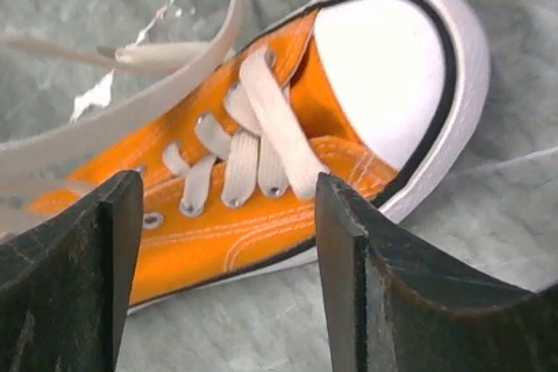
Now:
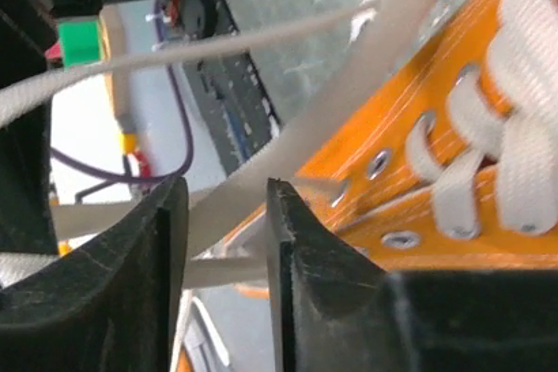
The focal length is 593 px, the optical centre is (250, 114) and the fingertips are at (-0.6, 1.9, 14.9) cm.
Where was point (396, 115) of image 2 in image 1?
[146, 148]
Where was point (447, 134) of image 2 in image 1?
[193, 148]
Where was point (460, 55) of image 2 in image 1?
[201, 107]
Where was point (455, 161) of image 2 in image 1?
[198, 162]
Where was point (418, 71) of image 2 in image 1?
[162, 123]
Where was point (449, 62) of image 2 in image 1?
[189, 114]
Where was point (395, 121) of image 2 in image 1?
[145, 151]
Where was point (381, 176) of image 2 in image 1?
[145, 176]
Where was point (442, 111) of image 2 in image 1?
[191, 135]
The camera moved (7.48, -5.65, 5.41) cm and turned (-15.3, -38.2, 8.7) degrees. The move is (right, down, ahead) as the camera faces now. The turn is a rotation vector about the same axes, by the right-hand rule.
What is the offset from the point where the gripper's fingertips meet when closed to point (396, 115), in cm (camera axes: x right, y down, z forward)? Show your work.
Same point in image 1: (146, 148)
Lens distortion: small
Without the rotation = (146, 148) rotated by (15.3, 38.2, -8.7) degrees = (566, -41)
Parallax in x = 566 - 396 = 170 px
Pixels from centre = 566 - 250 = 316 px
Depth = (focal length * move right - pixels from centre * move ahead) / parallax = (593 * 7.48 - 316 * 5.41) / 170 = (4435.64 - 1709.56) / 170 = 2726.08 / 170 = 16.0 cm
Right of the camera = (x - centre x) * depth / focal length = (396 - 250) * 16.0 / 593 = 3.9 cm
Down from the camera = (y - centre y) * depth / focal length = (115 - 114) * 16.0 / 593 = 0.0 cm
Offset = (right, down, depth) - fingertips = (3.9, 0.0, 16.0) - (-0.6, 1.9, 14.9) = (4.5, -1.9, 1.1) cm
Between the fingers? no
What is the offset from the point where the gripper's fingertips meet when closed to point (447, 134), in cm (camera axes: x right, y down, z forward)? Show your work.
Same point in image 1: (193, 148)
Lens distortion: small
Without the rotation = (193, 148) rotated by (15.3, 38.2, -8.7) degrees = (629, -53)
Parallax in y = -53 - 134 = -187 px
Pixels from centre = -53 - 114 = -167 px
Depth = (focal length * move down - pixels from centre * move ahead) / parallax = (593 * (-5.65) - (-167) * 5.41) / (-187) = (-3350.45 - (-903.47)) / (-187) = -2446.98 / (-187) = 13.1 cm
Right of the camera = (x - centre x) * depth / focal length = (447 - 250) * 13.1 / 593 = 4.4 cm
Down from the camera = (y - centre y) * depth / focal length = (134 - 114) * 13.1 / 593 = 0.4 cm
Offset = (right, down, depth) - fingertips = (4.4, 0.4, 13.1) - (-0.6, 1.9, 14.9) = (5.0, -1.5, -1.8) cm
Between the fingers? no
